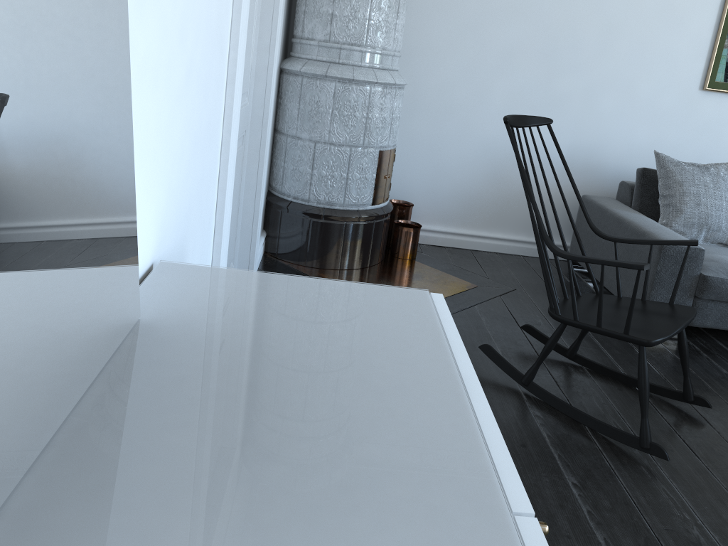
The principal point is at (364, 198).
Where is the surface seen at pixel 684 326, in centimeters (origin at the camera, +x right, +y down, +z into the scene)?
(112, 45, 218)

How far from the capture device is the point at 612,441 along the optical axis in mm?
2128

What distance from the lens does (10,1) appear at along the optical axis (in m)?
0.54

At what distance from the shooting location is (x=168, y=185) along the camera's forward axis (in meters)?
1.23

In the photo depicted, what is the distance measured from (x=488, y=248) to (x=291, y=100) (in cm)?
168

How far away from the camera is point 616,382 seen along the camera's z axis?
2.55 m

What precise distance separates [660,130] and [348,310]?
6.73 m

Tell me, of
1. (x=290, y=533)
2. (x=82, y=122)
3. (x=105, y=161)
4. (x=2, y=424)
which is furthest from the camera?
(x=290, y=533)

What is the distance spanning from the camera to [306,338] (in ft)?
32.3

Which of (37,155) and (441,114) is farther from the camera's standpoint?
(441,114)

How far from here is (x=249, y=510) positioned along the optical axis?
8630 millimetres

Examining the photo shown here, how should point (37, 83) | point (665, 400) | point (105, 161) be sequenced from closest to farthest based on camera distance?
point (37, 83) → point (105, 161) → point (665, 400)

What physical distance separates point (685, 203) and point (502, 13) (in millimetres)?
1518

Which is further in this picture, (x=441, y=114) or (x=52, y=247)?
(x=441, y=114)

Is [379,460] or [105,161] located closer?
[105,161]

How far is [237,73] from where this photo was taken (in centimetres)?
175

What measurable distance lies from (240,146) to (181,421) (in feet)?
25.2

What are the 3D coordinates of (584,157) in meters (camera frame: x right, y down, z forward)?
(1.42, -0.26, 4.03)

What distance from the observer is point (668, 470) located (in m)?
2.01

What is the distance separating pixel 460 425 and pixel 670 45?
6.69 m

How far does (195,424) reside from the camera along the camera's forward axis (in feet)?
30.0

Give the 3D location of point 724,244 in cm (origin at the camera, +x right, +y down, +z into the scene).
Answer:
(198, 25, 344)

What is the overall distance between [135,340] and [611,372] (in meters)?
8.33
